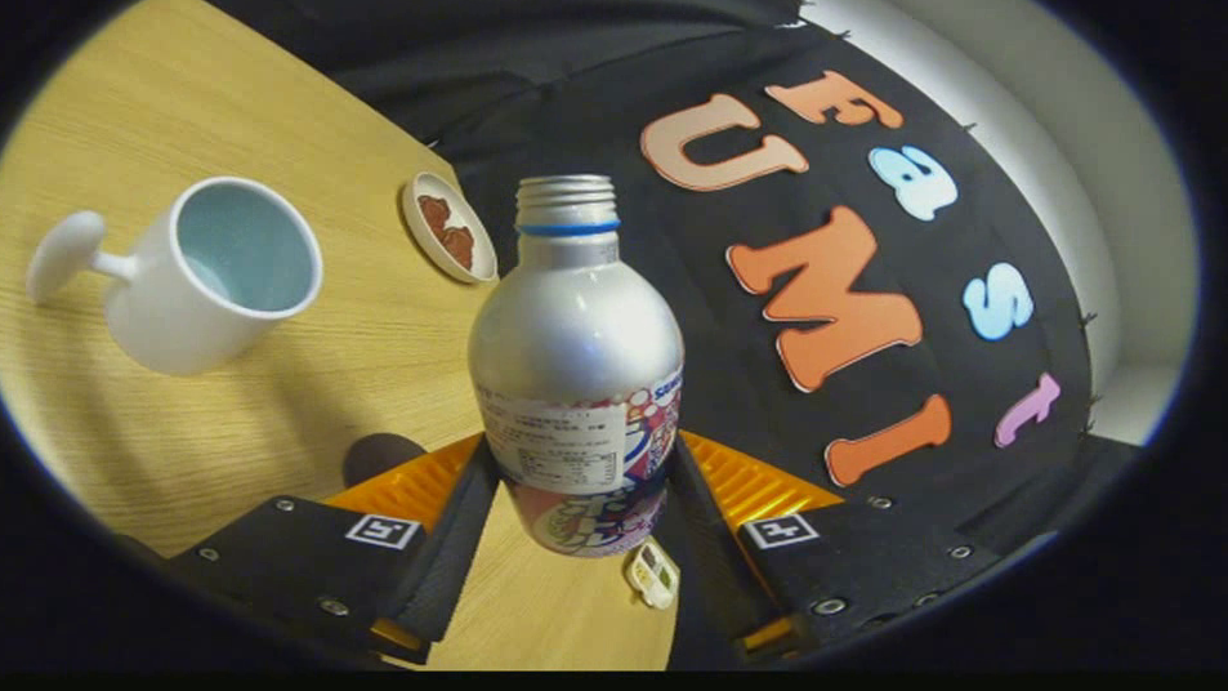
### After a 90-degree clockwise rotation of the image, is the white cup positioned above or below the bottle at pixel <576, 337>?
above

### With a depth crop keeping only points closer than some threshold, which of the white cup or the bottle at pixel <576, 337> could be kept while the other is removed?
the bottle

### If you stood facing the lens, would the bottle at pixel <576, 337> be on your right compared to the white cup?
no

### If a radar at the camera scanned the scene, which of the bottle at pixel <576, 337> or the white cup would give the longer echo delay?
the white cup

